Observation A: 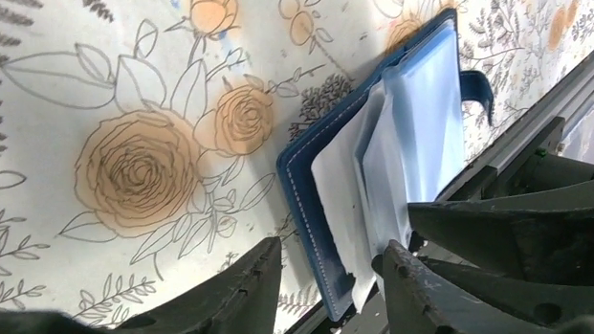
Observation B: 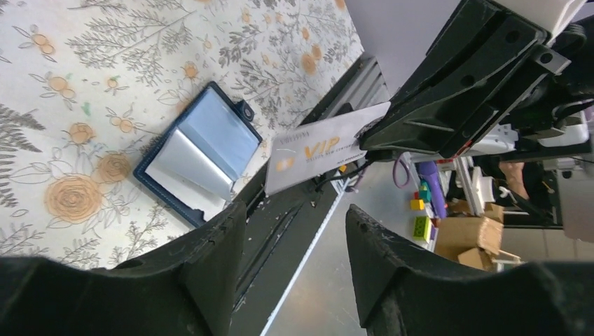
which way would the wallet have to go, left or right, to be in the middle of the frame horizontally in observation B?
Right
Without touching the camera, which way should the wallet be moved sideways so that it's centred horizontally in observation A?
Left
